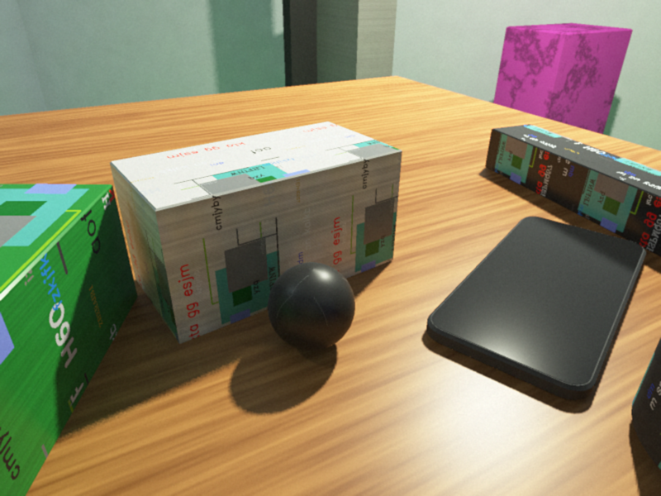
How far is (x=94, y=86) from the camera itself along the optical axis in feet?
9.113

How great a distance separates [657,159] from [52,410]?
1.708 ft

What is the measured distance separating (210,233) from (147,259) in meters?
0.042

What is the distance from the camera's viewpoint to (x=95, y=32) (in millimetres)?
2616

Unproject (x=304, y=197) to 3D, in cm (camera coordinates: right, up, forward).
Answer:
(-1.3, 2.4, 23.7)

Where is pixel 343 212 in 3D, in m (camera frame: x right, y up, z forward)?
(0.007, 0.018, 0.256)

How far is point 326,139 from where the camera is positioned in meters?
0.278

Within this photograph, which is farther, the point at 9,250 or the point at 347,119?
the point at 347,119

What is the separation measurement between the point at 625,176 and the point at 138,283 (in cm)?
31.6

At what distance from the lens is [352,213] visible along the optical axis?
0.260 m

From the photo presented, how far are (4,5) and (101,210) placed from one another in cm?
316.6

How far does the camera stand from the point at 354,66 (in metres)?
1.505

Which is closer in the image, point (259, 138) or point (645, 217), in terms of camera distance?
point (259, 138)

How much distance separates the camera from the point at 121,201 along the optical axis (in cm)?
24.7

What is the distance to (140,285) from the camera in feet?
0.881

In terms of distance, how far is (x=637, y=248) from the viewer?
29.7 centimetres

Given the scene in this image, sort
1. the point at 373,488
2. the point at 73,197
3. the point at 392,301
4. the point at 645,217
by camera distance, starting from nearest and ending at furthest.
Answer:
the point at 373,488 < the point at 73,197 < the point at 392,301 < the point at 645,217
